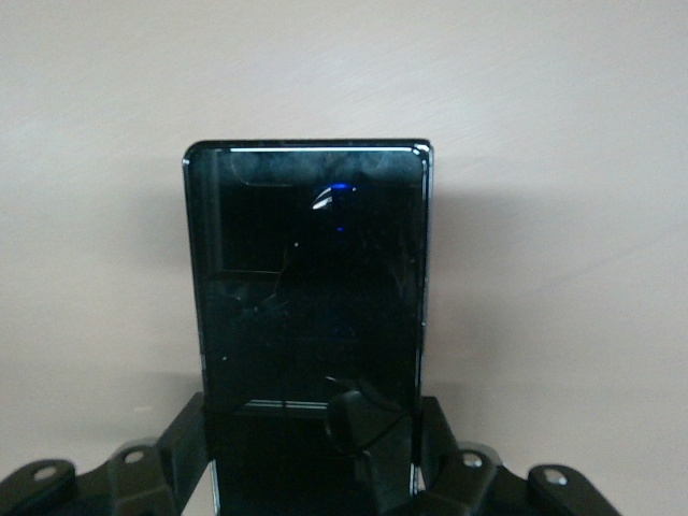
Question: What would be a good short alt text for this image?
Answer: Glossy black device between gripper fingers

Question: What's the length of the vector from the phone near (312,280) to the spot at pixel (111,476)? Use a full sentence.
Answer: The spot at pixel (111,476) lies at a distance from the phone near (312,280) of about 71 millimeters.

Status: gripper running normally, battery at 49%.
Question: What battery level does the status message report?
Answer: 49%

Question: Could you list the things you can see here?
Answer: Shiny black phone-like device, two black gripper fingers, pale background surface

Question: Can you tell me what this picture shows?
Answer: A glossy black phone-like slab stands upright between two black gripper fingers, in front of a plain pale surface.

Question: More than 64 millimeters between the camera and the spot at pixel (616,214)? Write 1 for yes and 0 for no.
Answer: 1

